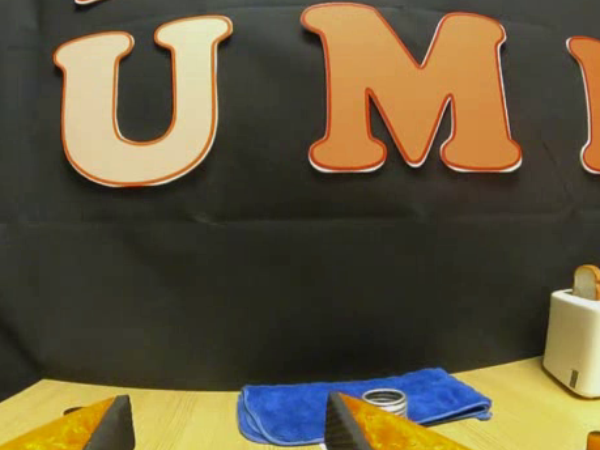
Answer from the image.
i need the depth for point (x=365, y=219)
58.7 cm
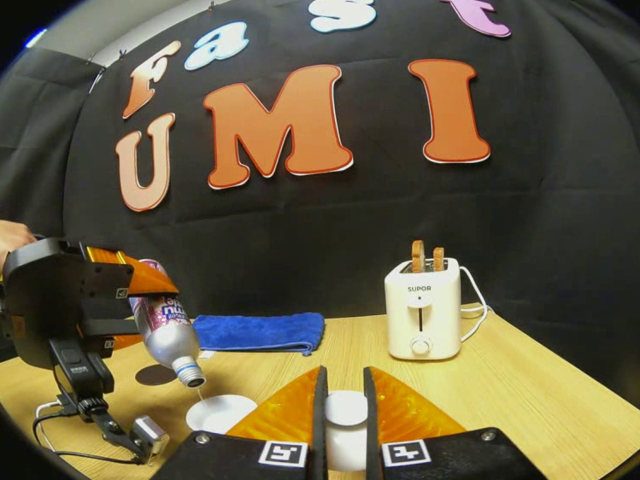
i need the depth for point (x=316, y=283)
63.5 cm
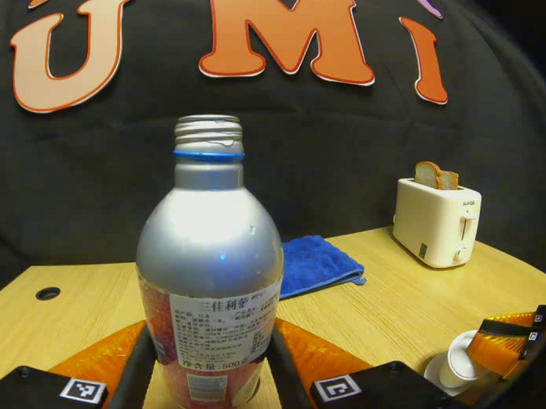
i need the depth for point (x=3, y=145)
23.7 cm
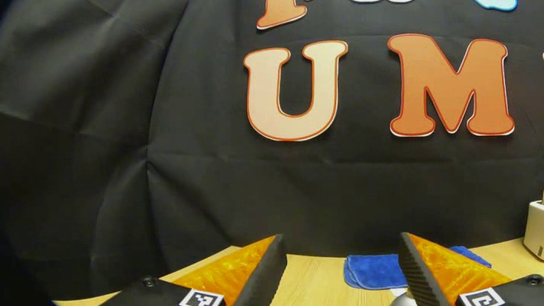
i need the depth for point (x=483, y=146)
43.6 cm
